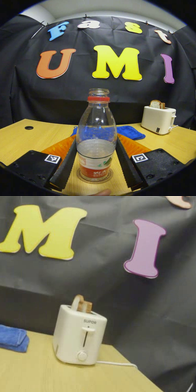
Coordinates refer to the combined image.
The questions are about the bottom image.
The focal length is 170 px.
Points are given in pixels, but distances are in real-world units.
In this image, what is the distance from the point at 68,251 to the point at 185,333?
606mm

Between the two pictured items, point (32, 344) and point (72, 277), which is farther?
point (72, 277)

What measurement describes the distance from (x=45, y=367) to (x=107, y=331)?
36.2cm

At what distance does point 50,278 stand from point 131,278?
12.22 inches

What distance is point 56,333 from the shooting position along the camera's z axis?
0.55m

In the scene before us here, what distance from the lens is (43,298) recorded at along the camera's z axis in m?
0.64

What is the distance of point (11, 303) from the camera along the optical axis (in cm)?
62.9

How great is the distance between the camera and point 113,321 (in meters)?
0.69

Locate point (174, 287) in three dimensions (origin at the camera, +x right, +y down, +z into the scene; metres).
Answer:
(0.315, -0.050, 0.663)

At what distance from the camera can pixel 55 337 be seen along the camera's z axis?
538 mm

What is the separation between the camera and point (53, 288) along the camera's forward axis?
0.65 meters

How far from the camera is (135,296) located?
0.68m

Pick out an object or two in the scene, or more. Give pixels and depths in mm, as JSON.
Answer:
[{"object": "white toaster", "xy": [79, 336], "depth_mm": 438}]

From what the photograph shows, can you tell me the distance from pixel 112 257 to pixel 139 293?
0.19 meters

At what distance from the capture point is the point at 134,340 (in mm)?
670

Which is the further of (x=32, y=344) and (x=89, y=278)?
(x=89, y=278)

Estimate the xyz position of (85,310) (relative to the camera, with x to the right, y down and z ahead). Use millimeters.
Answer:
(-39, 57, 535)
